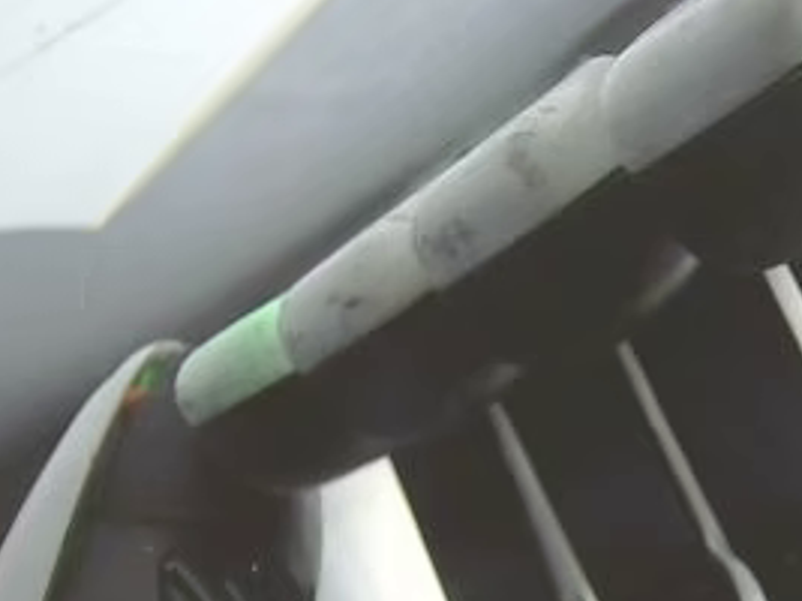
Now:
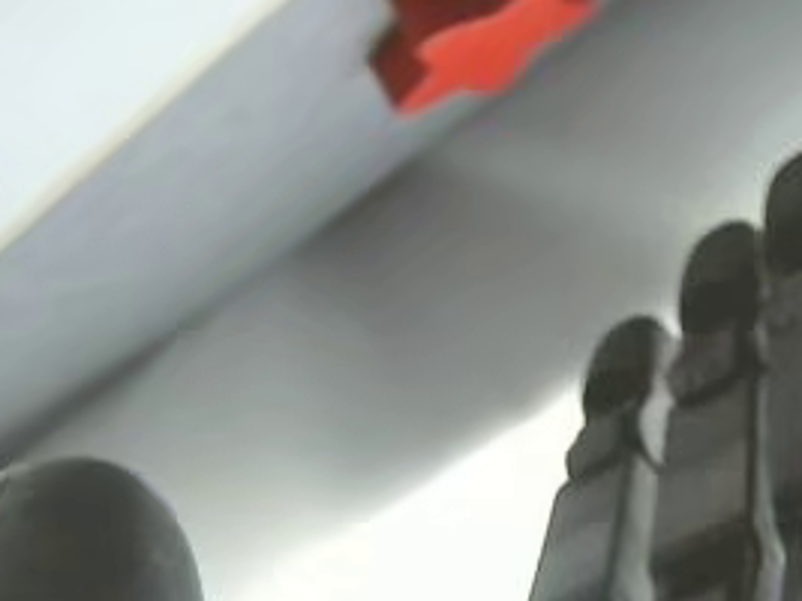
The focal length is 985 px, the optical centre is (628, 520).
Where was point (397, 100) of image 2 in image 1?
out of view
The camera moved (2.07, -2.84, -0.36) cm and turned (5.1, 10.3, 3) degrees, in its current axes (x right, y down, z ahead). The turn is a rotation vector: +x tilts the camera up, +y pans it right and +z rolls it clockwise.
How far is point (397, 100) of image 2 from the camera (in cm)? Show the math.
In image 1: out of view, so can't triangulate
Depth: about 25.5 cm
